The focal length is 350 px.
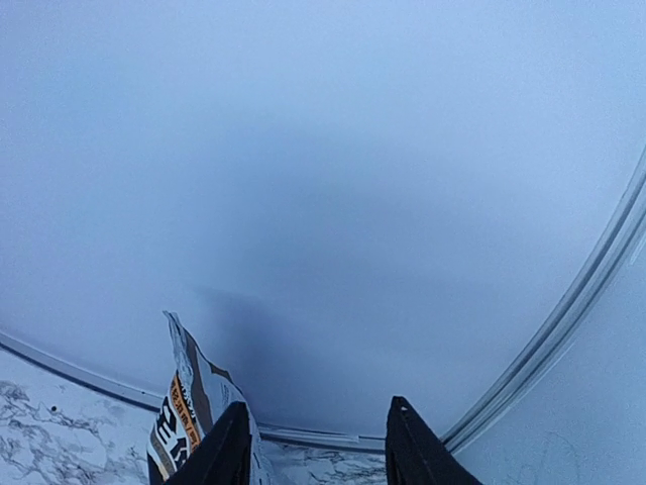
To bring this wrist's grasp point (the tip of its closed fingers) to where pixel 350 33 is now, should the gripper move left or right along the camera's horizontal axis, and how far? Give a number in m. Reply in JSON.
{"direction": "right", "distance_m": 0.027}

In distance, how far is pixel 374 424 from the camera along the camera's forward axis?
506mm

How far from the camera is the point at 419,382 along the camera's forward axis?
444 millimetres

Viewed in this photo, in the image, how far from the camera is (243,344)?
0.415 meters

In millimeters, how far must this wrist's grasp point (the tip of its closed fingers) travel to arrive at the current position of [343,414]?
455

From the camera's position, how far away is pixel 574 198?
29.4cm

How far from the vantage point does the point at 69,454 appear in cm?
35.8

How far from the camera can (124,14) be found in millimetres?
229

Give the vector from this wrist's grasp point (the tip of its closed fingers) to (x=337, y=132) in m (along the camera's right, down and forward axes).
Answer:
(0.018, -0.141, 0.188)

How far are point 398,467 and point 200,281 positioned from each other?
1.068 ft

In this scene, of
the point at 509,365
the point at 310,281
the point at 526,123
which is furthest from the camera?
the point at 509,365

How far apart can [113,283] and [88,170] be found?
5.78 inches

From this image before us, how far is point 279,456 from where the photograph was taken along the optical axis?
1.529 feet

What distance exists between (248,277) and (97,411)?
37.1cm

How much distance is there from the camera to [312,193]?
311 millimetres

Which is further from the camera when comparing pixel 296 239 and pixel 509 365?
pixel 509 365

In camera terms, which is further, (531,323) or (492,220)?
(531,323)

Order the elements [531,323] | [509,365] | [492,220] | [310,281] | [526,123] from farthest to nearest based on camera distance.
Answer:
1. [509,365]
2. [531,323]
3. [310,281]
4. [492,220]
5. [526,123]

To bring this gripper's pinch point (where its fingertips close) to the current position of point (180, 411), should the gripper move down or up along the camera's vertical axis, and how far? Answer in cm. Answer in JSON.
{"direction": "down", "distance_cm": 8.5}

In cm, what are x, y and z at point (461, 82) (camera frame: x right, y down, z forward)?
(12.2, -13.1, 25.1)

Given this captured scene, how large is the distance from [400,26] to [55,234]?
43.7cm

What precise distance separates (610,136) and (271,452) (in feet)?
1.994

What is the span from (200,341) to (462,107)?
0.396 metres

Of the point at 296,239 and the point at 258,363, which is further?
the point at 258,363

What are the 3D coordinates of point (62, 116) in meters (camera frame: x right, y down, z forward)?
(-0.259, -0.126, 0.276)

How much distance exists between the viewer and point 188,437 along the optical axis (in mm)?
243

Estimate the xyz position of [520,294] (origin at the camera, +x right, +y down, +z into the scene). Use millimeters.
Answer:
(243, 64, 359)
